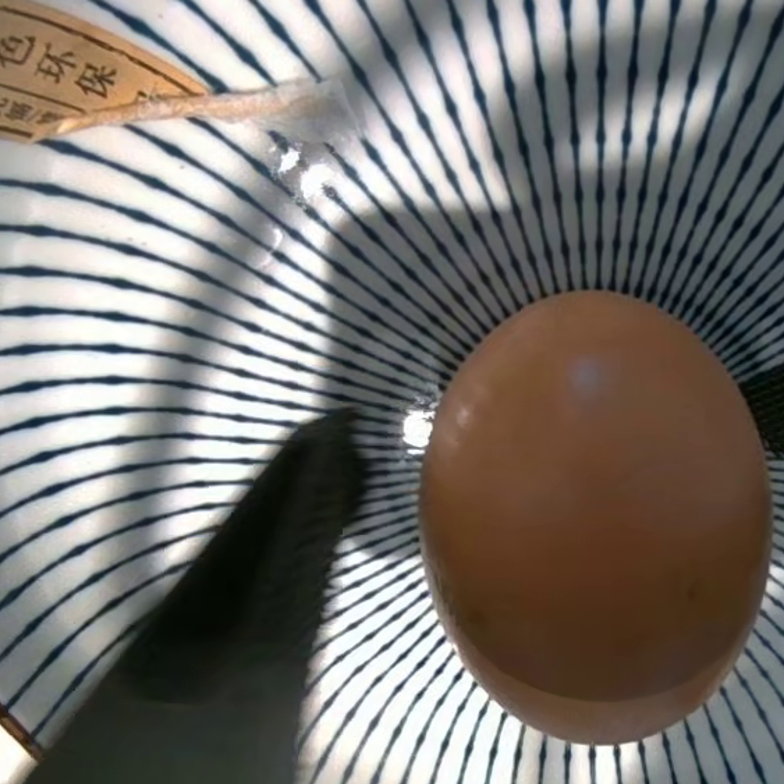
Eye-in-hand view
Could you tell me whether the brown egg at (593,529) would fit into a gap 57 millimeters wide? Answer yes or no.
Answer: Yes
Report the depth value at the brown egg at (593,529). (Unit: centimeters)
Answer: 9.8 centimeters
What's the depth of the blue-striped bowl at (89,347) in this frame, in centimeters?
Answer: 11.2 centimeters
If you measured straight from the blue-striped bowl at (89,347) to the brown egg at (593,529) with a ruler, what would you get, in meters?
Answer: 0.068 meters
